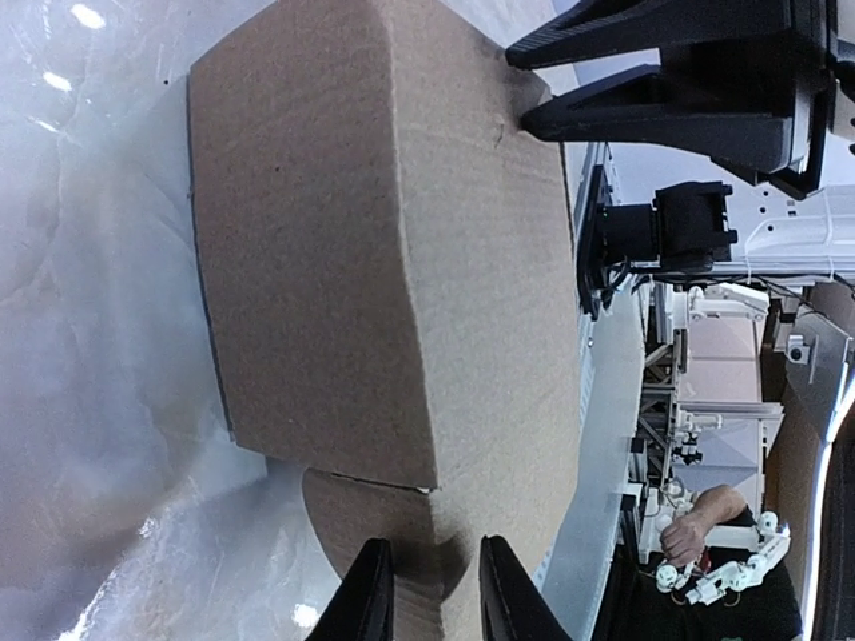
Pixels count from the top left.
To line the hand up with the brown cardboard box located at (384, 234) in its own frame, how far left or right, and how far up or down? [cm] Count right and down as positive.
[-1, -7]
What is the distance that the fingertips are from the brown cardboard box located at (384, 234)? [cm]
7
